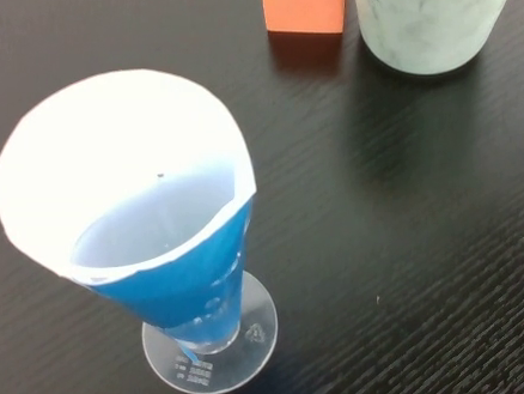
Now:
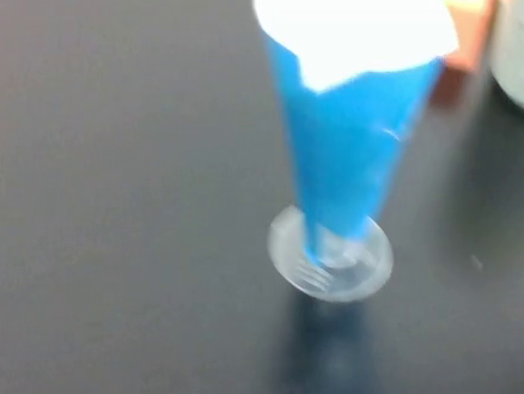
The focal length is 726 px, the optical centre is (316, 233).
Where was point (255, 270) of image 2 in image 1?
[126, 380]
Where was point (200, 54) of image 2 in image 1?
[8, 95]
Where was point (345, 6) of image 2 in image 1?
[105, 137]
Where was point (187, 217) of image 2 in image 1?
[34, 330]
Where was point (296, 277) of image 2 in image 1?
[174, 378]
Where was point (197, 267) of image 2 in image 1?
out of view
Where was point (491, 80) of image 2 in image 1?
[356, 45]
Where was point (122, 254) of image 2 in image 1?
out of view
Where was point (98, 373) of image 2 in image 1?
out of view
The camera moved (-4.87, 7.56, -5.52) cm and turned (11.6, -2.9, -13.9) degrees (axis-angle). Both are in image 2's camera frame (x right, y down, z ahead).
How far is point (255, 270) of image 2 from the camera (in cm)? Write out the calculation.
Match in image 1: (126, 380)
Lens distortion: small
Without the rotation = (126, 380) rotated by (-11.6, 2.9, 13.9) degrees = (106, 488)
Disparity in y = 488 − 270 = 218 px
Pixels from centre = 488 − 233 = 255 px
Depth = (focal length × move down − pixels from centre × move ahead) / disparity = (726 × 7.56 − 255 × (-5.52)) / 218 = (5488.56 − (-1407.6)) / 218 = 6896.16 / 218 = 31.6 cm
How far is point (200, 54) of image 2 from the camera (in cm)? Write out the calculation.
Match in image 1: (8, 95)
Lens distortion: small
Without the rotation = (8, 95) rotated by (-11.6, 2.9, 13.9) degrees = (80, 181)
Disparity in y = 181 − 54 = 127 px
Pixels from centre = 181 − 233 = -52 px
Depth = (focal length × move down − pixels from centre × move ahead) / disparity = (726 × 7.56 − (-52) × (-5.52)) / 127 = (5488.56 − 287.04) / 127 = 5201.52 / 127 = 41.0 cm
